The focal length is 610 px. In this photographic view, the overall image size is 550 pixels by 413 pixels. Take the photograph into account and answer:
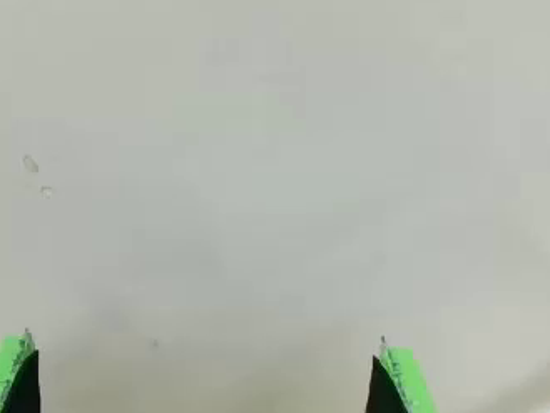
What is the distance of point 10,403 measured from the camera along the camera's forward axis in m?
0.107

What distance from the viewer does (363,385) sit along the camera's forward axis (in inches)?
9.21

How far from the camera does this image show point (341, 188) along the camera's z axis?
242 mm

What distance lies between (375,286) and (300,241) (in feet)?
0.115

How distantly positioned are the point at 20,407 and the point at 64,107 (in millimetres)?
160

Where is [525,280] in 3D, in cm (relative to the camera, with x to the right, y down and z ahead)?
(10.6, 3.0, 23.9)

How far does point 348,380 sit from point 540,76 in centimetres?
15.4

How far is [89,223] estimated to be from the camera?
0.783 ft

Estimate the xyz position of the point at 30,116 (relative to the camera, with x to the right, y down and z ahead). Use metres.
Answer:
(-0.104, -0.039, 0.243)

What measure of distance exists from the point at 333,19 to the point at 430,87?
50 mm

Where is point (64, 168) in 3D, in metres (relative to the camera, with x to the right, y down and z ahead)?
(-0.087, -0.016, 0.241)

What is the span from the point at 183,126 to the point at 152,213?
1.48 inches

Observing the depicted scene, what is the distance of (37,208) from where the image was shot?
9.39 inches

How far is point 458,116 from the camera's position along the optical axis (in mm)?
245

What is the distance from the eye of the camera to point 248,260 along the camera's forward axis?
0.238 metres

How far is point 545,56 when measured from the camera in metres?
0.249

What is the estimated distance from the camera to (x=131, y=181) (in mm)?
240
